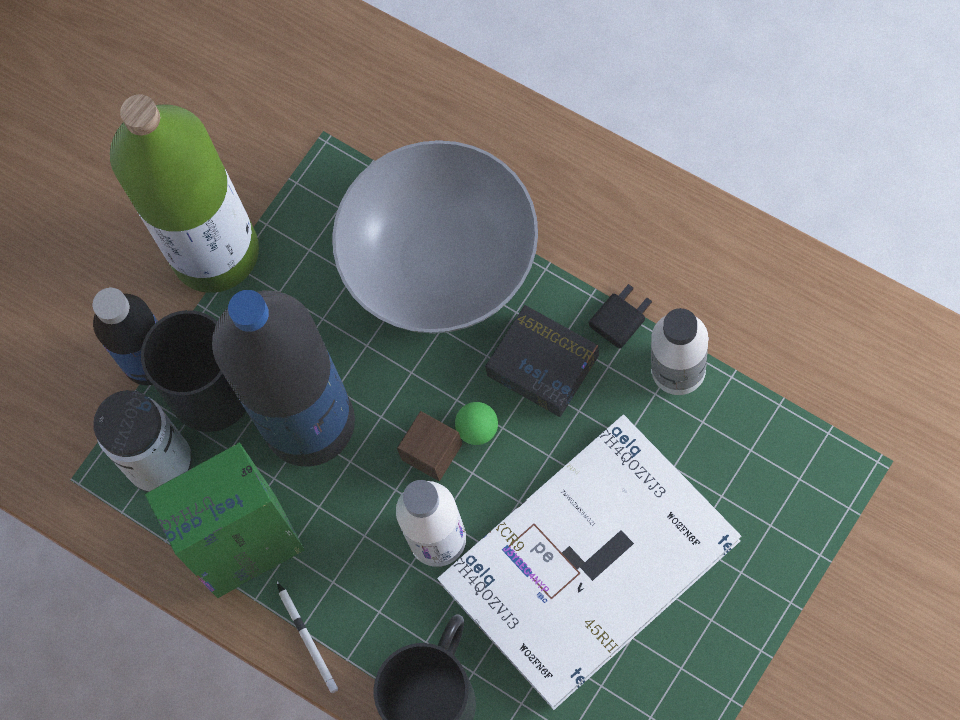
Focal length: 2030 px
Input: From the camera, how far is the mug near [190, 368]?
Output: 1.93 metres.
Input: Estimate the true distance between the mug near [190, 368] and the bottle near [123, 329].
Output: It's about 0.13 metres.
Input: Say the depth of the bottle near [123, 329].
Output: 1.82 metres, roughly.
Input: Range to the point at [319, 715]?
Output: 2.55 metres.
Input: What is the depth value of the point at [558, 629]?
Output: I'd say 1.81 metres.
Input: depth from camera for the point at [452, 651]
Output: About 1.81 metres.
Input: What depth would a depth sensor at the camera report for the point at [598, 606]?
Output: The camera is 1.81 metres from the point at [598, 606].
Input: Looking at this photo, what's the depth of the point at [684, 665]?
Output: Depth: 1.81 metres.
